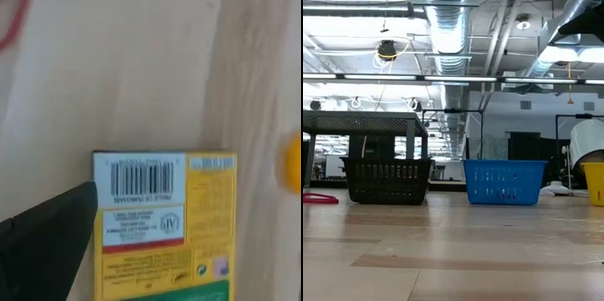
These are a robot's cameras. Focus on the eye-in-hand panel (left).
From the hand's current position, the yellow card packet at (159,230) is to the left.
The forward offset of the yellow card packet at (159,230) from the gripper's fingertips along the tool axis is 1.3 centimeters.
